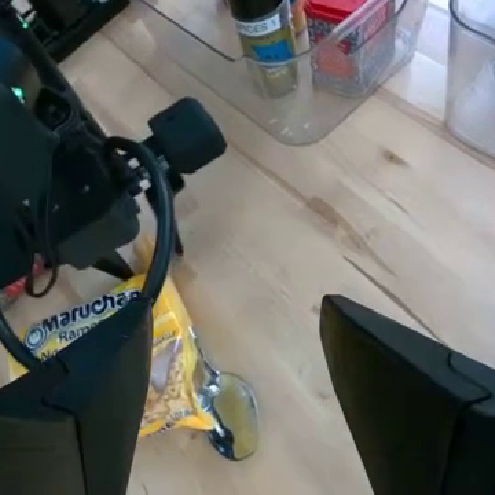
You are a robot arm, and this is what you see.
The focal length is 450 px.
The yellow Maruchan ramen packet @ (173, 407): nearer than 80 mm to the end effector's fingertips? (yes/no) No
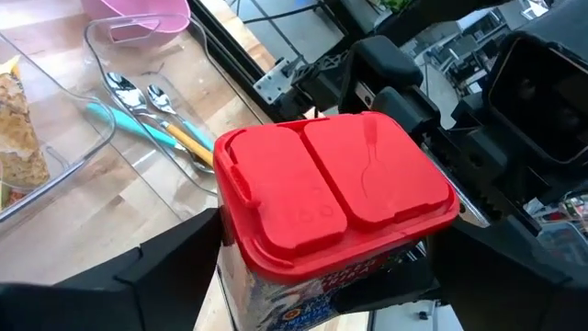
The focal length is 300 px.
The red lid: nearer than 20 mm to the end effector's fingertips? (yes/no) No
